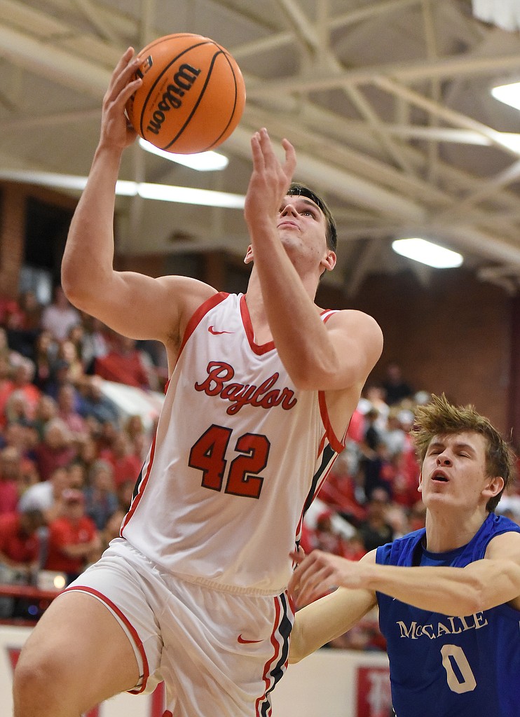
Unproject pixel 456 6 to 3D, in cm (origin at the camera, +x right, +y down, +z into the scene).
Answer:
(244, -437, 1280)

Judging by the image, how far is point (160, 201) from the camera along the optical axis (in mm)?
19156

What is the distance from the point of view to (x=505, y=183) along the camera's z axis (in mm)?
14039

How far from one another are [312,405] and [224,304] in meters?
0.50

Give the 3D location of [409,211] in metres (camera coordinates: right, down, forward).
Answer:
(2.32, -2.28, 15.98)

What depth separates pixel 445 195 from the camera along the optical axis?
16062 millimetres

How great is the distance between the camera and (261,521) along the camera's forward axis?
10.3ft

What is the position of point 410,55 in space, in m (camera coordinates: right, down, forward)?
(2.17, -4.37, 14.86)

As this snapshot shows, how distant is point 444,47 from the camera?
14172 mm

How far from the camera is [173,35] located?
3447mm

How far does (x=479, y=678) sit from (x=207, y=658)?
1.16m

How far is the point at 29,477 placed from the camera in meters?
8.94

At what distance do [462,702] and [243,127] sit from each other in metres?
10.5

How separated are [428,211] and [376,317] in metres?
7.05

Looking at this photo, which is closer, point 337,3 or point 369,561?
point 369,561

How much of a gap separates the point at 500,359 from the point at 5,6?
14.1m

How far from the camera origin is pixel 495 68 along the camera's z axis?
400 inches

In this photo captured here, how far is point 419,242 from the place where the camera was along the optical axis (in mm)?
17281

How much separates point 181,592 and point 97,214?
1.15 m

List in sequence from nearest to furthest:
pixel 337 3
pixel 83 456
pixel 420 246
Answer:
pixel 83 456 < pixel 337 3 < pixel 420 246

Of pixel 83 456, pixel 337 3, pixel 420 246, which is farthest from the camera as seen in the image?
pixel 420 246

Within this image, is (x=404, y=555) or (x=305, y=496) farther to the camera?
(x=404, y=555)

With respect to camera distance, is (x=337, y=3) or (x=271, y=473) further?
(x=337, y=3)
